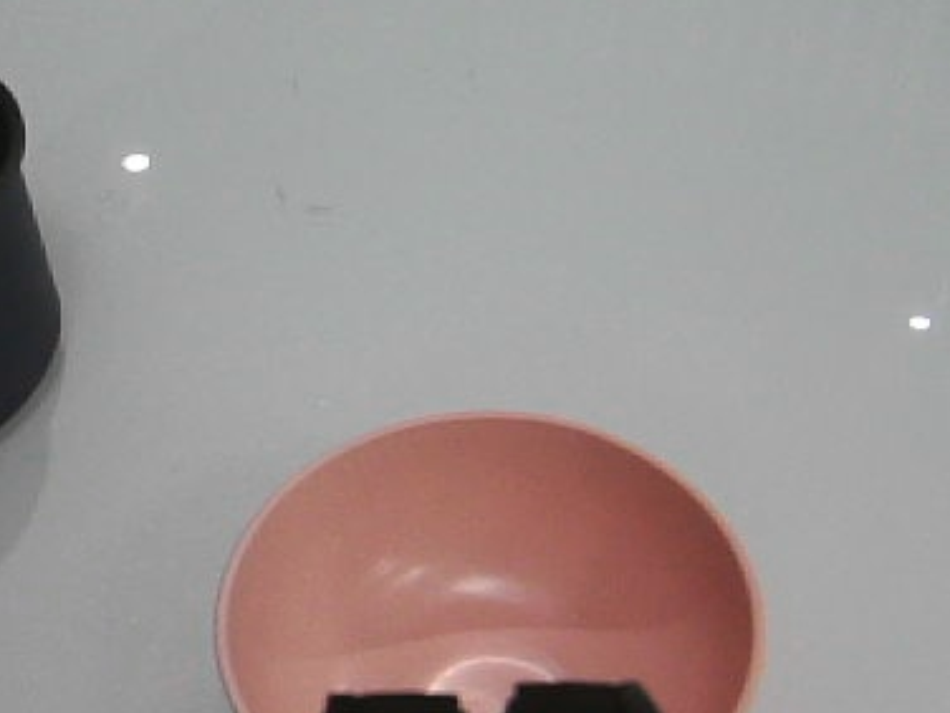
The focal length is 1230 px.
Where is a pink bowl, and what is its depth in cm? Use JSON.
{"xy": [468, 554], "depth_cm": 39.4}
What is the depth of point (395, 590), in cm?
38.6
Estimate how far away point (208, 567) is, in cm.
40.5
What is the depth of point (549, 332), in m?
0.484
